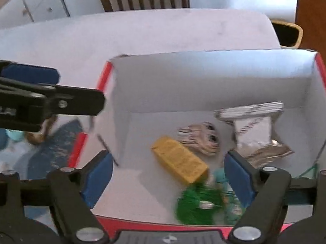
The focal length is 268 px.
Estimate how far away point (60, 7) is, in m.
1.392
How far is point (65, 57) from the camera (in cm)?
58.3
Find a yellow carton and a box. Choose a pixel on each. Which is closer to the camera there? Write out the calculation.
Yellow carton: pixel (180, 162), depth ≈ 31.7 cm
Box: pixel (207, 82), depth ≈ 36.4 cm
Compare the depths: 31.7 < 36.4
Answer: yellow carton
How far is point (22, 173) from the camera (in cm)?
37.6
